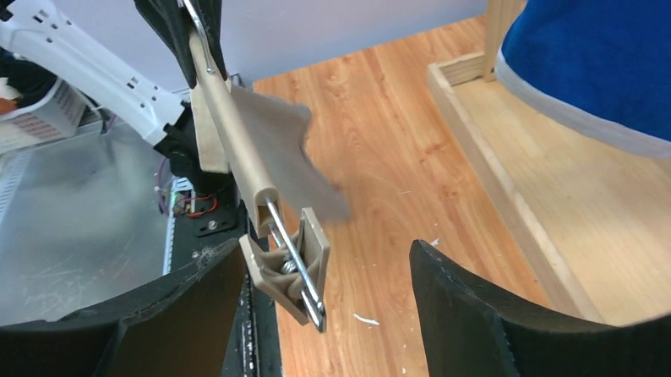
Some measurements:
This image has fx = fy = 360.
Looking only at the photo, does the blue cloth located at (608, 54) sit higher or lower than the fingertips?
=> In the photo, the blue cloth located at (608, 54) appears higher than the fingertips.
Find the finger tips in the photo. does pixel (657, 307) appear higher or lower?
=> In the photo, pixel (657, 307) appears lower than the finger tips.
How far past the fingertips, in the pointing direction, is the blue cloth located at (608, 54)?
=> 8.4 cm more.
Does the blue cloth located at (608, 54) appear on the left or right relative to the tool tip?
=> I'm going with right.
